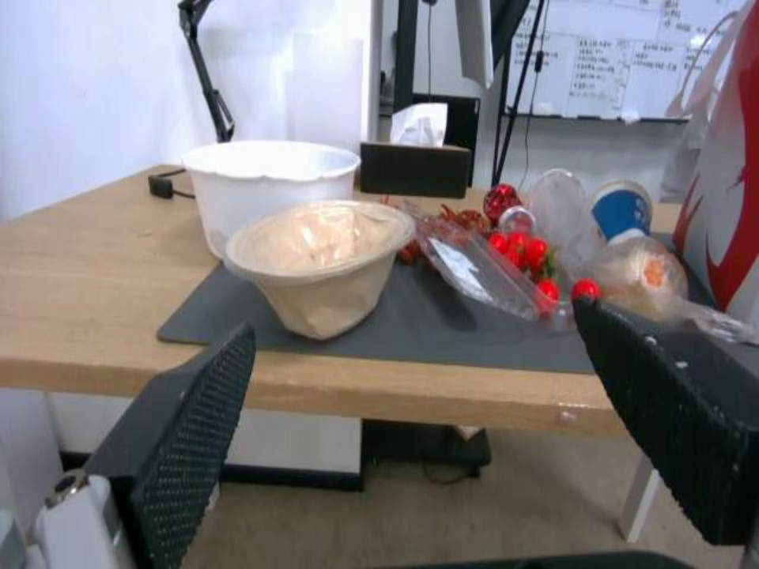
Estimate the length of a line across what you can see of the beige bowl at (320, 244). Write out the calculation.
Real size: about 12.1 cm
Edge pixels: (287, 210), (376, 301)
Size in pixels = sqrt((376 - 287)^2 + (301 - 210)^2) = 127 px
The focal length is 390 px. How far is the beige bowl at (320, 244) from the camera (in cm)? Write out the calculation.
Depth = focal length * real size / size in pixels = 390 * 12.1 / 127 = 37.2 cm
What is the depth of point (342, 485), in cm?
112.5
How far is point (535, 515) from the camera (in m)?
1.112
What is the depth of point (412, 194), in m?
0.775
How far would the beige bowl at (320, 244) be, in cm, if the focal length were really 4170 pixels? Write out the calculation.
Depth = focal length * real size / size in pixels = 4170 * 12.1 / 127 = 397.3 cm
